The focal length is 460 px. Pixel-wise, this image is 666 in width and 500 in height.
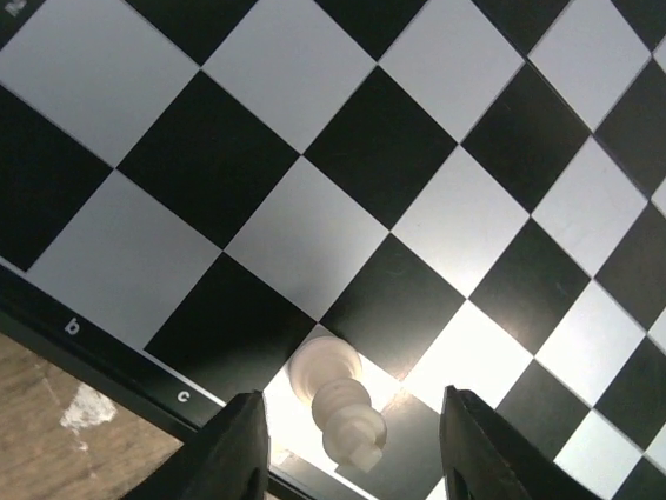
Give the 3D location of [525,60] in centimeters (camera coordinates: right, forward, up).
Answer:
(5.5, 12.9, 5.4)

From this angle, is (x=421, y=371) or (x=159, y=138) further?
(x=421, y=371)

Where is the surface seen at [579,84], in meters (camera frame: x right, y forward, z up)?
(0.074, 0.134, 0.050)

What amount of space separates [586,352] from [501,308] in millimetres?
36

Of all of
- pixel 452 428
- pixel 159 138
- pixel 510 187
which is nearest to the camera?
pixel 452 428

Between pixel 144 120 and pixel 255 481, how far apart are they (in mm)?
84

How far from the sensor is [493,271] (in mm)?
135

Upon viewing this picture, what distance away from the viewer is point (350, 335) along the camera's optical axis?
5.03 inches

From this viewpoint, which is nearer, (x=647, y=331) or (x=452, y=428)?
(x=452, y=428)

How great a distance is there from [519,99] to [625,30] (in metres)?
0.04

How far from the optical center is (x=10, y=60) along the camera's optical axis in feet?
0.34

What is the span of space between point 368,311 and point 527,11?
0.10 meters

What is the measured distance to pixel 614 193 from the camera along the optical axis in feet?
0.46

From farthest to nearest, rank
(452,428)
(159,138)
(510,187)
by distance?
(510,187) > (159,138) > (452,428)

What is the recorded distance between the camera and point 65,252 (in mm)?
111

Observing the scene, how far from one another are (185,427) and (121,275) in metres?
0.04

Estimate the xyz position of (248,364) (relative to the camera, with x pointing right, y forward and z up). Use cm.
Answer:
(-2.2, 12.3, -3.0)

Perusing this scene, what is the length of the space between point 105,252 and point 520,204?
0.11 m

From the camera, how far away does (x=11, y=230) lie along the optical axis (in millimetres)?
108

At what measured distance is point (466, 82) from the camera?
0.13 meters

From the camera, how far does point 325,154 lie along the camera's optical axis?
0.12 m

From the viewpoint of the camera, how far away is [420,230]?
128mm

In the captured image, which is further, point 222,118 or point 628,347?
point 628,347
